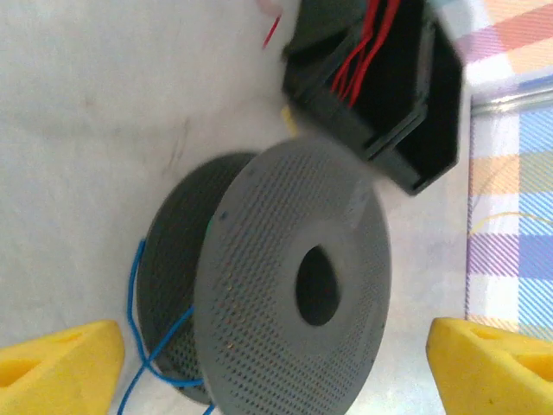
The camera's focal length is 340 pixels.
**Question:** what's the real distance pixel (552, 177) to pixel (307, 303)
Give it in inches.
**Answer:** Around 27.8 in, point to point.

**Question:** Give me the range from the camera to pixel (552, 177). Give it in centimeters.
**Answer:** About 67.7 cm.

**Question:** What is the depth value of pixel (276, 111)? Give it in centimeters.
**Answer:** Approximately 29.8 cm.

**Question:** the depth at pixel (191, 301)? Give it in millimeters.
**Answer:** Pixel (191, 301) sits about 224 mm away.

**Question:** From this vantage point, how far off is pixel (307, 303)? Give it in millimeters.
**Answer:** Around 242 mm.

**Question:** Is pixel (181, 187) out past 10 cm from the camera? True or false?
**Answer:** True

